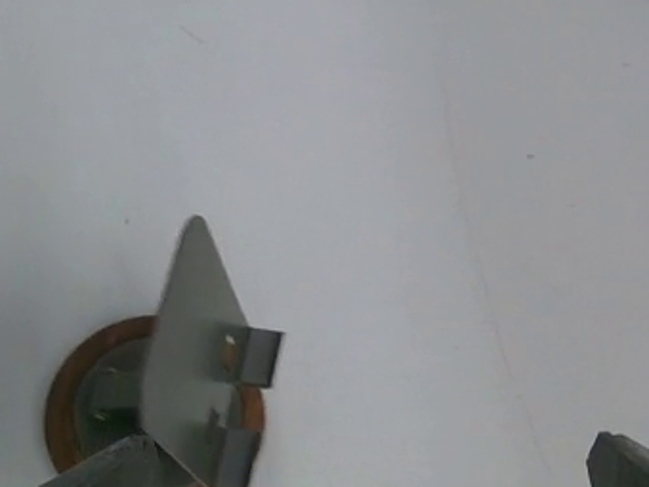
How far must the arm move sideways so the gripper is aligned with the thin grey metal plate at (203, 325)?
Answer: left by 5.5 centimeters
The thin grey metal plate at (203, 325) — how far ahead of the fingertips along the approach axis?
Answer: ~7.9 centimeters
